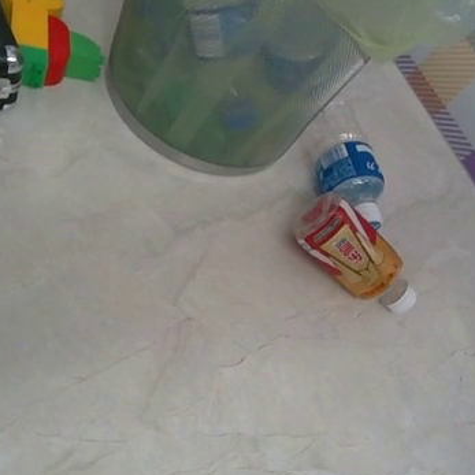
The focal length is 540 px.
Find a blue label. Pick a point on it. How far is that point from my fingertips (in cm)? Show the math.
Where the fingertips would meet: pixel (248, 413), depth ≈ 9.3 cm
Blue label: pixel (348, 160), depth ≈ 54.5 cm
Ahead = object depth − fingertip depth = 54.5 − 9.3 = 45.2 cm
Right of the fingertips ≈ 10.5 cm
Down from the fingertips ≈ -8.5 cm
Distance = √(ahead² + right² + down²) = √(45.2² + 10.5² + (-8.5)²) = 47.2 cm
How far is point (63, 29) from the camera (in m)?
0.50
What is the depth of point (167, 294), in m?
0.44
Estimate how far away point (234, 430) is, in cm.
39.8
